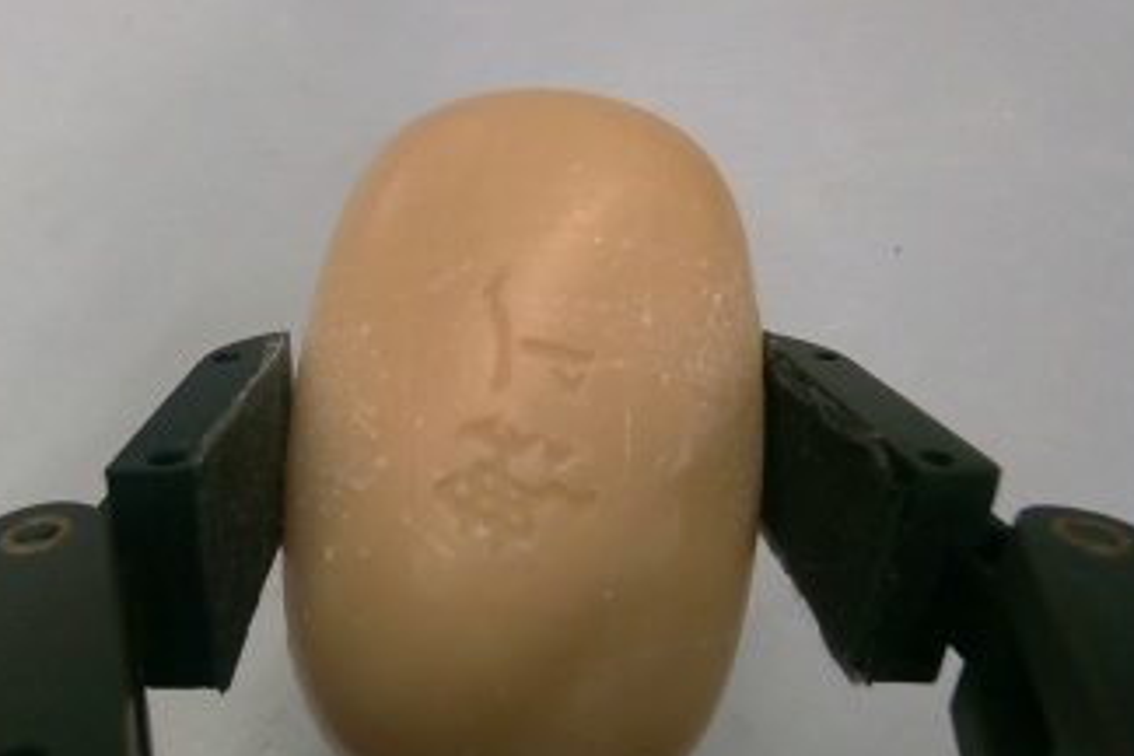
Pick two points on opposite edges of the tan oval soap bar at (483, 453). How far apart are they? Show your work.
Physical size ≈ 5.8 cm
Edge pixels: (293, 442), (758, 469)
Size in the image = √((758 − 293)² + (469 − 442)²) = 466 px
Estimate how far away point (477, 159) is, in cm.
9.6
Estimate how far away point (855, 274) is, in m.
0.169
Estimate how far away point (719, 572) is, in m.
0.089
